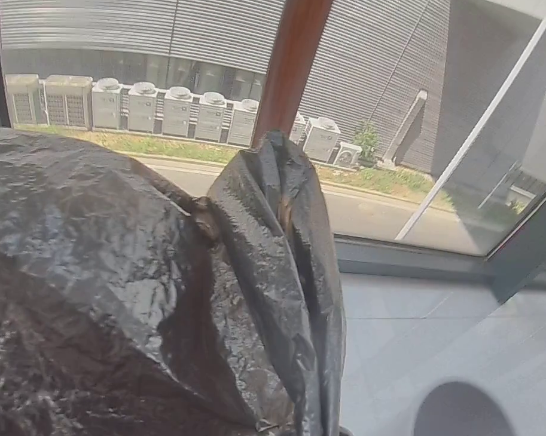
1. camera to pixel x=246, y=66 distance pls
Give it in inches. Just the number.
20.9
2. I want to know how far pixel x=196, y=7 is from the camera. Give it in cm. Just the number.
45.8
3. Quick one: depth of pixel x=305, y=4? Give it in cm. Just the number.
16.5
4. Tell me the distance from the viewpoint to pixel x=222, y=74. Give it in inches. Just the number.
21.2
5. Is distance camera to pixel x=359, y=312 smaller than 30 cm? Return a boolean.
false
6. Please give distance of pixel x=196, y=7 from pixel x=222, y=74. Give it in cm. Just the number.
12.3
